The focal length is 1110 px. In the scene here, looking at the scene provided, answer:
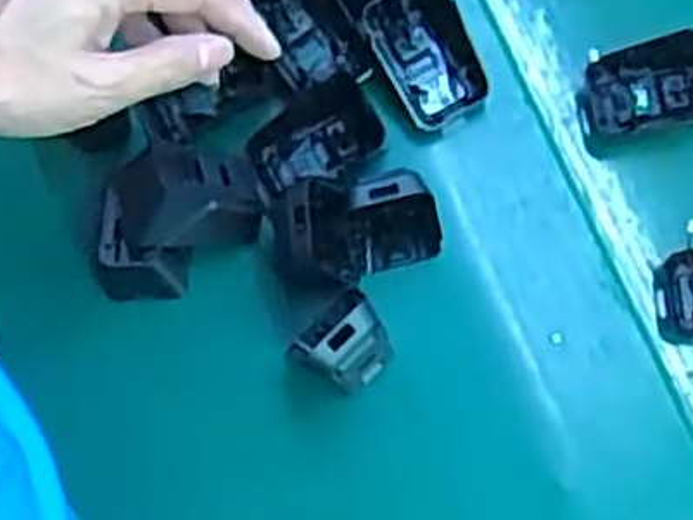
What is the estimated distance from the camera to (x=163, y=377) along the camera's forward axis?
0.55m

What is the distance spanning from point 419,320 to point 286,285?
0.222 feet

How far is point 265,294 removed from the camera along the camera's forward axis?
0.55 metres

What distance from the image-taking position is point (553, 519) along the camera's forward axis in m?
0.53

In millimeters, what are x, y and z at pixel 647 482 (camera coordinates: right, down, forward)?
(142, 106, 532)

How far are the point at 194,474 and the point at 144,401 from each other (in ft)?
0.14

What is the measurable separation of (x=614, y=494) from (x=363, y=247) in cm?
16.7

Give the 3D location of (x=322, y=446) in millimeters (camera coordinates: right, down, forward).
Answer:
(-12, 91, 544)

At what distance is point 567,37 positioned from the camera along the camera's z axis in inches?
23.35

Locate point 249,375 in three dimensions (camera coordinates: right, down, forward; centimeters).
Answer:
(-4.8, 5.7, 54.8)

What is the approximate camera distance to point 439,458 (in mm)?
538

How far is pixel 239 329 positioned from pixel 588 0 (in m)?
0.26

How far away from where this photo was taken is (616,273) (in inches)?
22.05

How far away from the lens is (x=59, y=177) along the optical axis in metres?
0.54

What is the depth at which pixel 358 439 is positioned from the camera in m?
0.54

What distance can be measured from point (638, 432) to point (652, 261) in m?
0.09

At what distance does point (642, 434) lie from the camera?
1.770 feet

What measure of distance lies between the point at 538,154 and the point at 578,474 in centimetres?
16.1
